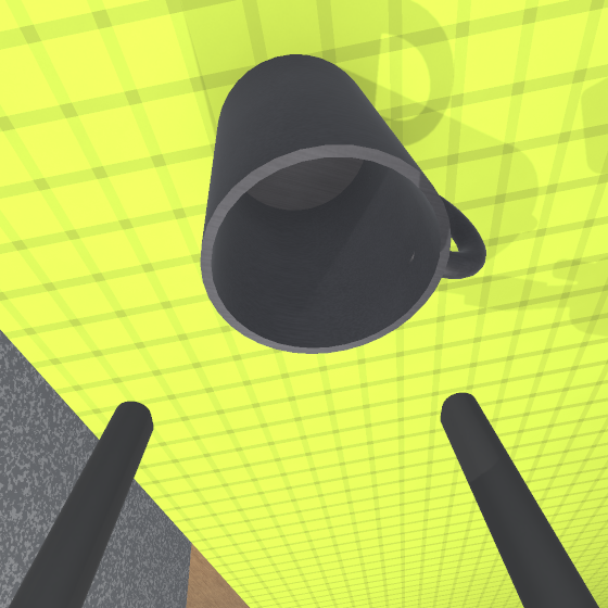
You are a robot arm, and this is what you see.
From the wrist cam's point of view, where is the mug near [321, 217] relative to the gripper's aim, horizontally and vertically in millimetres? Leave out the unit. Positive means right and up.
14, 20

From the wrist cam's point of view, where is point [124, 59] relative to the gripper's aim, horizontally and vertically in millimetres? Leave out the unit. Positive means right and up.
-68, 88

From the wrist cam's point of view, where is point [213, 455] relative to the gripper's aim, horizontally and vertically in millimetres? Leave out the unit. Use signs: + is right and up.
-72, -208

Does point [369, 395] lie closer than 180 millimetres to the tips of the claw?
no

In gripper-forward terms, how far away is point [213, 455] from the tips in millimetres? Leave out the unit.
187

How much reach is still needed along the approach axis to get level with the mug near [321, 217] in millimetres? Leave out the unit.
120

From the fingertips, how far forward (along the gripper axis) is point [124, 59] in millimetres? Leave out the unit.
113

